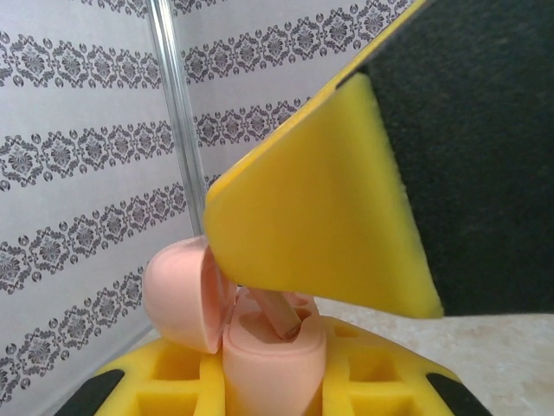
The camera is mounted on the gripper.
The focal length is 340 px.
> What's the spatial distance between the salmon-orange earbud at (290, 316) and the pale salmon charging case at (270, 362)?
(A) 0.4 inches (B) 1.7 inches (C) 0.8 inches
A
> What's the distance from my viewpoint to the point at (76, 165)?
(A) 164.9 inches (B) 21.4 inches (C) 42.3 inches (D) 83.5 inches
B
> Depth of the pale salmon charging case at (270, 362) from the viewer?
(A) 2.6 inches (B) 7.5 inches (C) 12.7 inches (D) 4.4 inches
A
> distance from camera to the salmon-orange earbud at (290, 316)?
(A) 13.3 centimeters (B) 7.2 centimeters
B
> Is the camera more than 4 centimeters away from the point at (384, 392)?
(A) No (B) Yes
B
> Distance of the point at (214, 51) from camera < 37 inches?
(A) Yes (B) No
A
